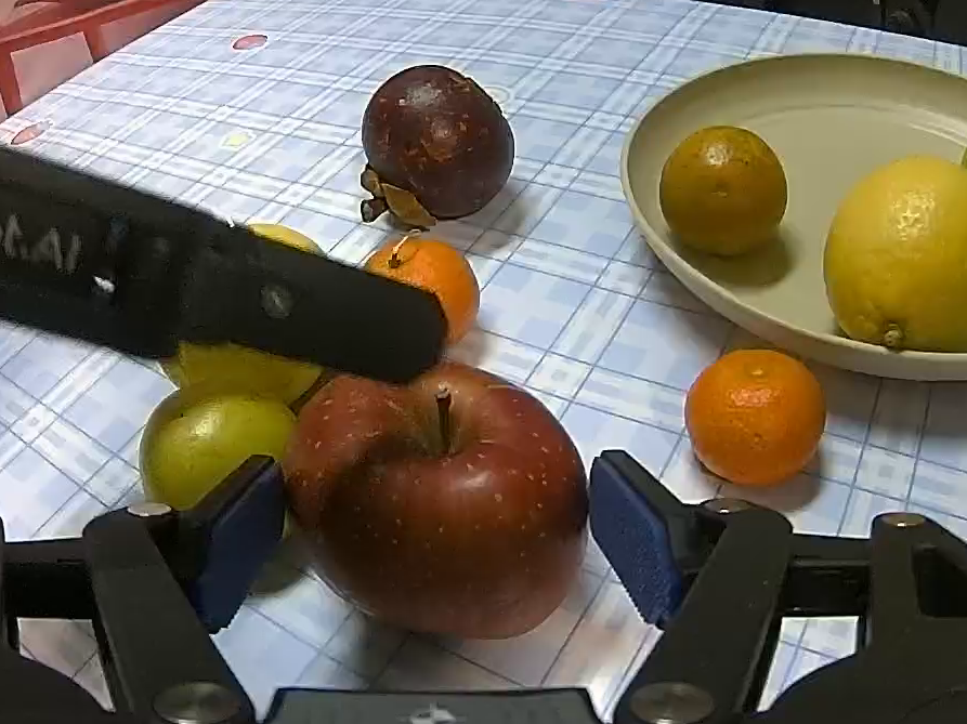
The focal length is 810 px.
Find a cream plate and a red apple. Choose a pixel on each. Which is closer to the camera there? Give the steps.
Cream plate: pixel (838, 117), depth ≈ 31.6 cm
Red apple: pixel (441, 494), depth ≈ 12.5 cm
Comparison: 12.5 < 31.6
Closer: red apple
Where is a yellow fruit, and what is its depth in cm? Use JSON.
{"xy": [916, 235], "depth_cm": 18.4}
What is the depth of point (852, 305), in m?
0.20
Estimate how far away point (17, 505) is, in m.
0.23
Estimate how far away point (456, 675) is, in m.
0.17
